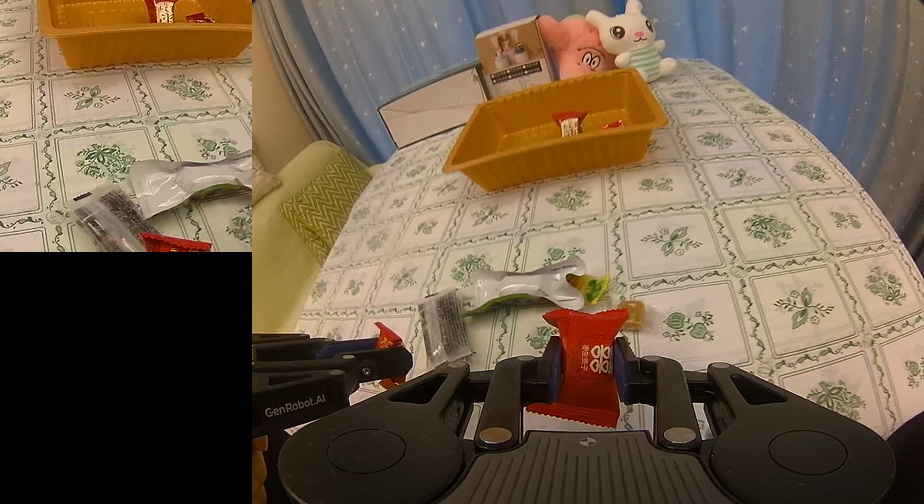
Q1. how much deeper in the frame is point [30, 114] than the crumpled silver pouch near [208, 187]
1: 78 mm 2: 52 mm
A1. 1: 78 mm

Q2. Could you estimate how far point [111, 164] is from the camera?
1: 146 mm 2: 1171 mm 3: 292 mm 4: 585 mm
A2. 3: 292 mm

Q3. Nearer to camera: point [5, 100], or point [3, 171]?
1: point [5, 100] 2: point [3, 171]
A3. 2: point [3, 171]

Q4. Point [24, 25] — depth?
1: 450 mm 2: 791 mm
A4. 1: 450 mm

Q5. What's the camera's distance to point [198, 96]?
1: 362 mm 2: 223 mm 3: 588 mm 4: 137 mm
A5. 1: 362 mm

